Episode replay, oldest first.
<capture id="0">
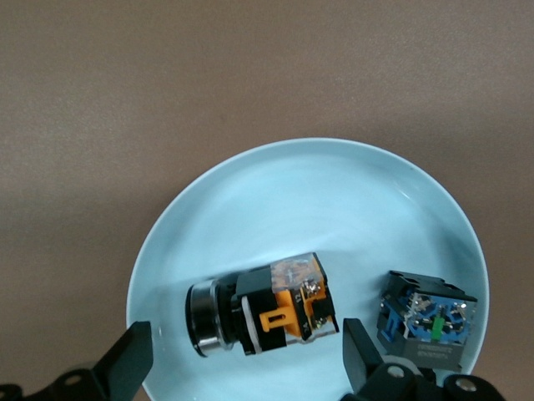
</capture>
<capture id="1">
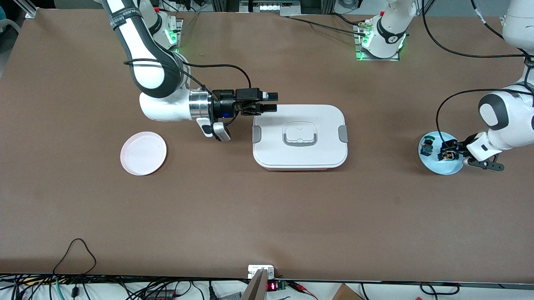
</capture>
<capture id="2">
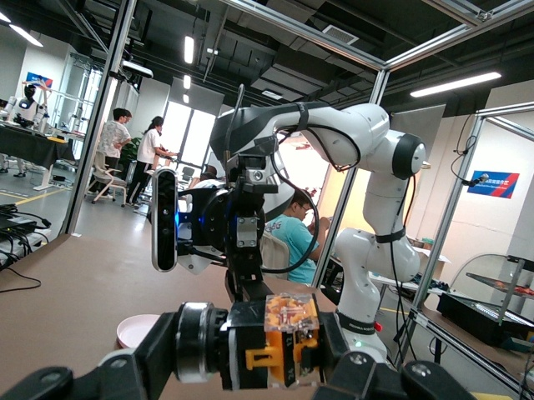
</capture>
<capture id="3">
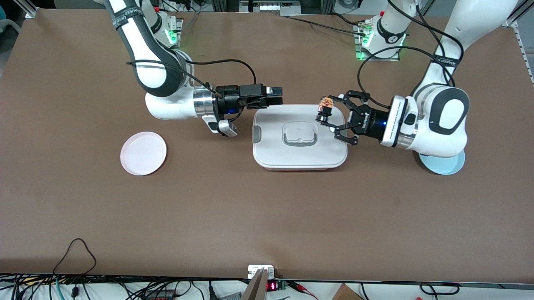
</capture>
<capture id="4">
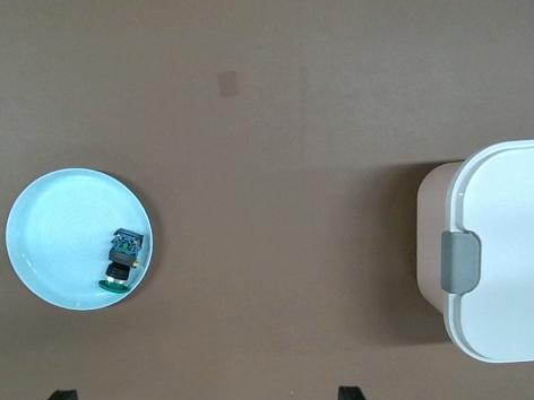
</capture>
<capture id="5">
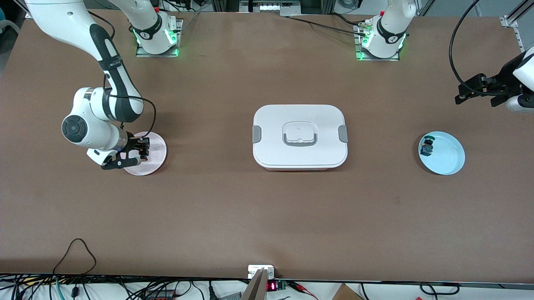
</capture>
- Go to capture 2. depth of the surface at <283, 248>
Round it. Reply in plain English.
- In camera coordinates, the surface at <283, 248> has a depth of 80 inches.
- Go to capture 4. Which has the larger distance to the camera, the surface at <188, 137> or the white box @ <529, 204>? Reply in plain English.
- Checking the surface at <188, 137> against the white box @ <529, 204>, the farther from the camera turns out to be the surface at <188, 137>.
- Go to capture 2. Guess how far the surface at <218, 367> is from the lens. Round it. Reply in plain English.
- In camera coordinates, the surface at <218, 367> has a depth of 6 inches.
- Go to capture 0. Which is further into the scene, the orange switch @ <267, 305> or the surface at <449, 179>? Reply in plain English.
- Depth comparison of the orange switch @ <267, 305> and the surface at <449, 179>: the farther is the surface at <449, 179>.
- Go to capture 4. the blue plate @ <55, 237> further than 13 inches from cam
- Yes
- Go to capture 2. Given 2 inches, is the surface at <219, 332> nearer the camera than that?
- No
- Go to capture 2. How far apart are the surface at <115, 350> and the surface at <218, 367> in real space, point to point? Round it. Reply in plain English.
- Measured point to point, the surface at <115, 350> and the surface at <218, 367> are 28 inches apart.
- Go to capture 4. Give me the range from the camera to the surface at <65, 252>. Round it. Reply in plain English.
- The distance from the camera to the surface at <65, 252> is 22 inches.
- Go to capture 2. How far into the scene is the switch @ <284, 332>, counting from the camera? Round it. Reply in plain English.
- The depth of the switch @ <284, 332> is 5 inches.
